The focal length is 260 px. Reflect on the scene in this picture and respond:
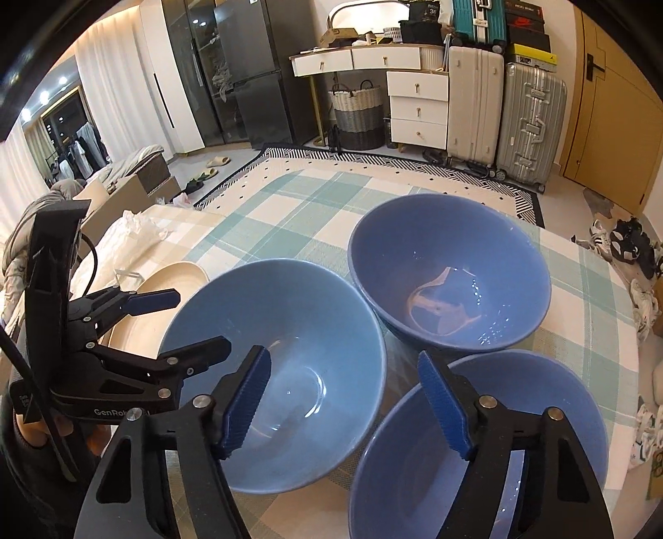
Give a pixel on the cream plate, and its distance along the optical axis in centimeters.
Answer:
(156,326), 29.8 centimeters

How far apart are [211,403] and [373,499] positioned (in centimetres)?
11.6

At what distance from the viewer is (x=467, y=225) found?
0.25 m

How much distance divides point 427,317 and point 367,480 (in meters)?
0.17

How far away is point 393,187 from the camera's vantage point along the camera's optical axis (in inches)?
17.11

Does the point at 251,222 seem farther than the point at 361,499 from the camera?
Yes

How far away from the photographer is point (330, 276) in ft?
0.65

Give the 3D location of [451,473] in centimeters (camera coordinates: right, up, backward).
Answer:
(9.0, -15.4, -15.2)

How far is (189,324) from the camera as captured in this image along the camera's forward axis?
19.4cm

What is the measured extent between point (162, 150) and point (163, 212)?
1006mm

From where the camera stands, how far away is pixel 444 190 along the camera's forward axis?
1.25 metres

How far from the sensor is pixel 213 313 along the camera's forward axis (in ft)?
0.69

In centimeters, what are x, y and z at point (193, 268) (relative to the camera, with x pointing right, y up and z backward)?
(-20.3, 2.4, -30.5)

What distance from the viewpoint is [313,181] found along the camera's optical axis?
480 mm

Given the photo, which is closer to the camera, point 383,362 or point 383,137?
point 383,362

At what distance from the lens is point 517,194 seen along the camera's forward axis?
3.893ft

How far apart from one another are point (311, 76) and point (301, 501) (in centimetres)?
217.0

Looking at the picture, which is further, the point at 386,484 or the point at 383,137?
the point at 383,137
